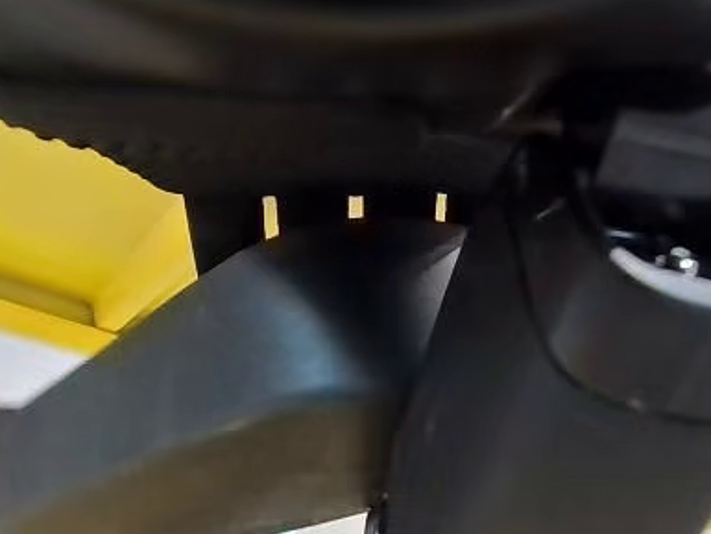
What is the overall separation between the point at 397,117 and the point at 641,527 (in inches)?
2.29

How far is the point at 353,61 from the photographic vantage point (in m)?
0.06

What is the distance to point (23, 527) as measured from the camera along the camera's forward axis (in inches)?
4.26

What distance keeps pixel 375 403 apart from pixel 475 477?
0.02 meters

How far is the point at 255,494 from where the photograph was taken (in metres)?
0.09

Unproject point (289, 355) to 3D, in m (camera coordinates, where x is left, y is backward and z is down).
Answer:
(0.010, -0.085, 0.014)

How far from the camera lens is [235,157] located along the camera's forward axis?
7.2cm

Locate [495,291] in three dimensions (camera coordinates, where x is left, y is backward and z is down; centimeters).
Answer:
(-1.7, -6.6, 0.3)

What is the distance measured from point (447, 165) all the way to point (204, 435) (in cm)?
5.5

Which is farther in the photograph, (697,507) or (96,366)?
(96,366)

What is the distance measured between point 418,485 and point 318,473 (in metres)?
0.02

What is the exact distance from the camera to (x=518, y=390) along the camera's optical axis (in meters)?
0.06

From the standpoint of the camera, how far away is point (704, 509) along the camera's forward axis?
6.6cm

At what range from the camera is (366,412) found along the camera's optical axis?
8.3 cm

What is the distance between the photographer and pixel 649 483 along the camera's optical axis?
0.06m

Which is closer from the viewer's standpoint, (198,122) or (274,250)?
(198,122)

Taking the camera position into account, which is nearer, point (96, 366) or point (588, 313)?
point (588, 313)

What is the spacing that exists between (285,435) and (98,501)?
42mm

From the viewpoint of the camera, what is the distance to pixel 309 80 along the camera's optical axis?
0.205ft

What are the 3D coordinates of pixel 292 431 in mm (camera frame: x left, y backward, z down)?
(10, -84, 25)
